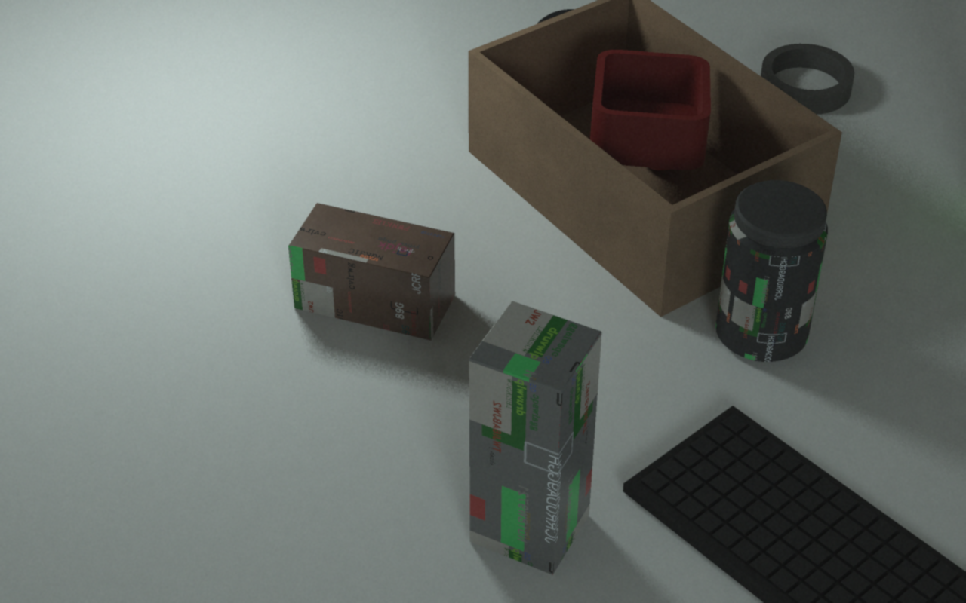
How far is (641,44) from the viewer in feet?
5.521

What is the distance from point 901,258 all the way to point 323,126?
59.0cm

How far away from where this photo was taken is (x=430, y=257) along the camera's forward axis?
1.430 meters

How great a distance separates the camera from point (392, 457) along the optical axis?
1359mm

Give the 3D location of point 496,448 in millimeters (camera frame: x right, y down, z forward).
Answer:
(10, 107, 1205)

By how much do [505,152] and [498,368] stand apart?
49.2 centimetres

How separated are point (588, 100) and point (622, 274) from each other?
27.9 cm

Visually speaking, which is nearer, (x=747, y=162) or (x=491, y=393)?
(x=491, y=393)

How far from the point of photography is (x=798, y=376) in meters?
1.429

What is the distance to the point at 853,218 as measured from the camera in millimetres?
1588

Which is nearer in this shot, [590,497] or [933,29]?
[590,497]

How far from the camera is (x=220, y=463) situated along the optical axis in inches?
53.28

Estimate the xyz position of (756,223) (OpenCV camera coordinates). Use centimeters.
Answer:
(22.3, -6.4, 135.4)

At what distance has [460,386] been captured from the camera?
1419mm

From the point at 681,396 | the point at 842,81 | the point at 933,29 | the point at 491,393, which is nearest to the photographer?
the point at 491,393

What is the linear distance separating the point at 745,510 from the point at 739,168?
0.445 meters

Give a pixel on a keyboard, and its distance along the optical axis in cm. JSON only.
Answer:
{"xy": [787, 522], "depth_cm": 128.6}

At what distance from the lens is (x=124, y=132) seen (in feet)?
5.539
